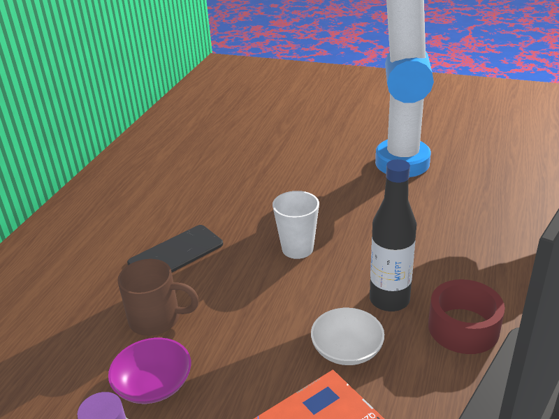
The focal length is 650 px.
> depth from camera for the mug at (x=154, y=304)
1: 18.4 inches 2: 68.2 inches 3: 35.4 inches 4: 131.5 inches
3: 35.4 inches
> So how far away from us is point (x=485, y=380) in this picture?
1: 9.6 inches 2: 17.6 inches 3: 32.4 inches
3: 32.4 inches
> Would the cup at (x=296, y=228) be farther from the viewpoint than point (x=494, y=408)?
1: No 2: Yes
2: Yes
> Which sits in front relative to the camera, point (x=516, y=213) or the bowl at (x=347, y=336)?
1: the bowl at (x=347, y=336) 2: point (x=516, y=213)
1: the bowl at (x=347, y=336)
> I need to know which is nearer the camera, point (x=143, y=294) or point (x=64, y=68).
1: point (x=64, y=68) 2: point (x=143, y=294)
2: point (x=143, y=294)
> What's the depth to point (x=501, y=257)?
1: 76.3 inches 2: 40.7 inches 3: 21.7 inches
2: 40.7 inches
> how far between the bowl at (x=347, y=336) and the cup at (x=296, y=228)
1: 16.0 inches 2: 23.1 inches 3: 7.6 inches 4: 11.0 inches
3: 7.6 inches
